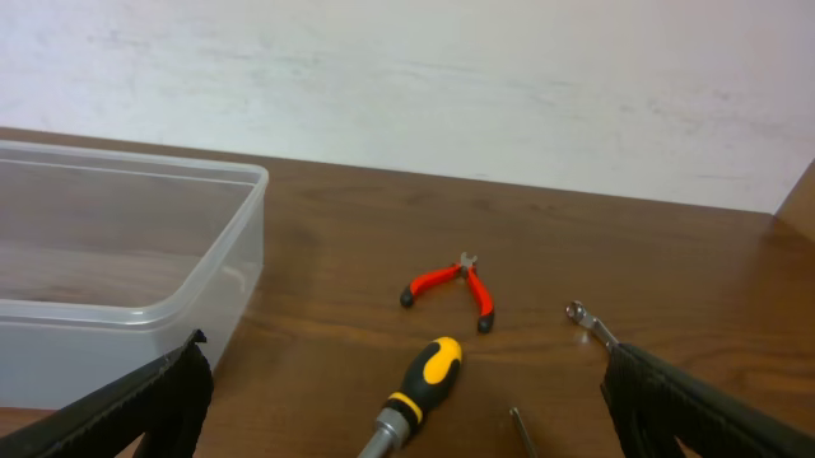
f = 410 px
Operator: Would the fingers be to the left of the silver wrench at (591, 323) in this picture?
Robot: yes
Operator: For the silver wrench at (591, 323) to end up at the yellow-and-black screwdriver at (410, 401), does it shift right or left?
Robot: left
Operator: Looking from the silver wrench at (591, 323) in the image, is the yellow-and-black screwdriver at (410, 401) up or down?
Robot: down
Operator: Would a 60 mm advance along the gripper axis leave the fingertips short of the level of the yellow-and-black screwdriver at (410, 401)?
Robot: yes
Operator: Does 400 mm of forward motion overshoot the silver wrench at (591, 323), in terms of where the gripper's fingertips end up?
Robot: yes
